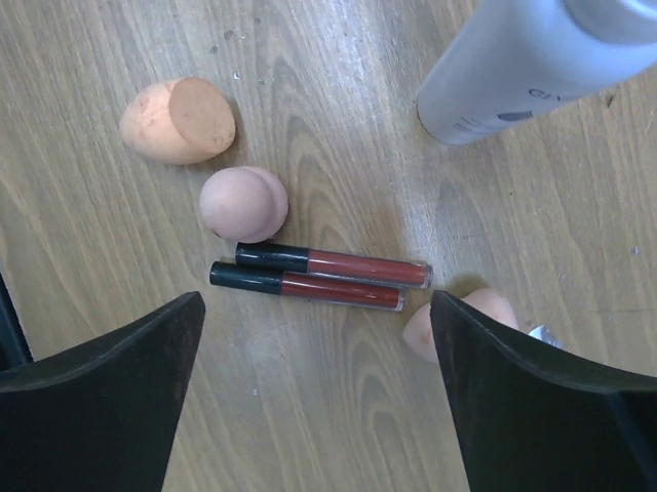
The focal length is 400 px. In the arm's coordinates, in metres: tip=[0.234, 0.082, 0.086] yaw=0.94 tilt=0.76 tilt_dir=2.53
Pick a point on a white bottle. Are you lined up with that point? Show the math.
White bottle: at (526, 56)
Spot straight below the gripper: (322, 272)
Error right in the image ≈ 0.057 m
Error up in the image ≈ 0.071 m
Image right, in the arm's axes = (cos(yaw), sin(yaw)) = (cos(0.94), sin(0.94)) = (0.590, 0.808)
Image up, in the arm's axes = (-sin(yaw), cos(yaw)) = (-0.808, 0.590)
Move = error right × image right + error up × image up = 0.057 × (0.590, 0.808) + 0.071 × (-0.808, 0.590) = (-0.024, 0.088) m
Goal = tip + move = (0.234, 0.082) + (-0.024, 0.088) = (0.210, 0.170) m
Distance to move = √((-0.024)² + 0.088²) = 0.091 m
Lined up (within 0.02 m)? 0.091 ≥ 0.02, so no
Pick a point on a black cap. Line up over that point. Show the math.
Black cap: at (231, 276)
Spot straight below the gripper: (322, 272)
Error right in the image ≈ -0.047 m
Error up in the image ≈ -0.001 m
Image right, in the arm's axes = (cos(yaw), sin(yaw)) = (cos(0.94), sin(0.94)) = (0.590, 0.808)
Image up, in the arm's axes = (-sin(yaw), cos(yaw)) = (-0.808, 0.590)
Move = error right × image right + error up × image up = -0.047 × (0.590, 0.808) + (-0.001) × (-0.808, 0.590) = (-0.027, -0.039) m
Goal = tip + move = (0.234, 0.082) + (-0.027, -0.039) = (0.207, 0.043) m
Distance to move = √((-0.027)² + (-0.039)²) = 0.047 m
Lined up before the move (within 0.02 m)? 0.047 ≥ 0.02, so no
